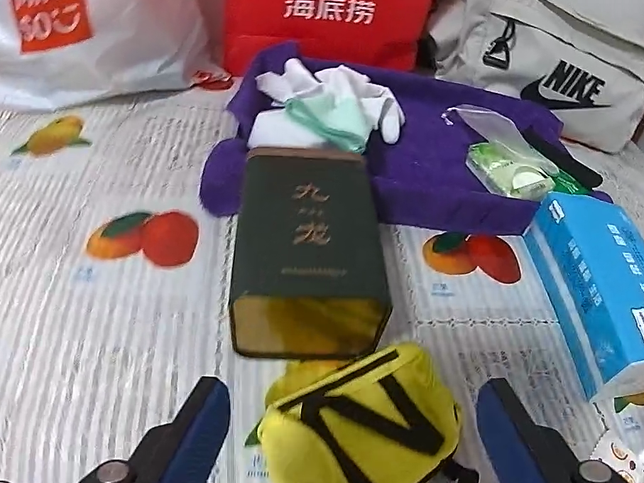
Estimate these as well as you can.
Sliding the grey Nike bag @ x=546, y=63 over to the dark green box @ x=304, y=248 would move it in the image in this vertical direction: down.
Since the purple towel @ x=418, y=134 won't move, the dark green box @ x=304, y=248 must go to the right in the image to meet it.
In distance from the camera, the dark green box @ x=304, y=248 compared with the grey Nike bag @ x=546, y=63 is closer.
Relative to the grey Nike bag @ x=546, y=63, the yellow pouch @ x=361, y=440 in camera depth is closer.
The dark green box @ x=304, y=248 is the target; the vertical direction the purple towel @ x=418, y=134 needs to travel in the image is down.
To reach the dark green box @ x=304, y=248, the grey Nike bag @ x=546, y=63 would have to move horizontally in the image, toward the left.
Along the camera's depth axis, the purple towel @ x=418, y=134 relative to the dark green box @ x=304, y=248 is farther.
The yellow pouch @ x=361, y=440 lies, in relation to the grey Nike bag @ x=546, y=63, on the left side of it in the image.
